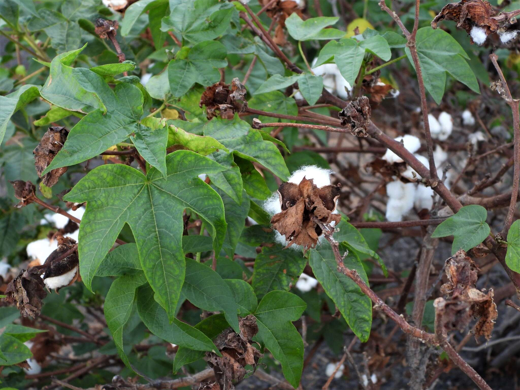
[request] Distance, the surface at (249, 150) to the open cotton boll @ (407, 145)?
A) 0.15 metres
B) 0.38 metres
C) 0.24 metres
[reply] C
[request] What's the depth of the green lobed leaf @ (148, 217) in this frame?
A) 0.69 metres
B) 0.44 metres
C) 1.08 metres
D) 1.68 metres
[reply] B
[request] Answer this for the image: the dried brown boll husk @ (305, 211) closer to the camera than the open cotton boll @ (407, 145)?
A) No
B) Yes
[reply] B
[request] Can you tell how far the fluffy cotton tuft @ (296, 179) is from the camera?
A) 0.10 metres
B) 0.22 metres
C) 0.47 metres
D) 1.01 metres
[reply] C
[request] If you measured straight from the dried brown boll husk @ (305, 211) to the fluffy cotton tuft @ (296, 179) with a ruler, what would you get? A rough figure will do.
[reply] 0.03 metres
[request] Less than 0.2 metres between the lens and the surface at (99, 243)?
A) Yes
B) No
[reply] B
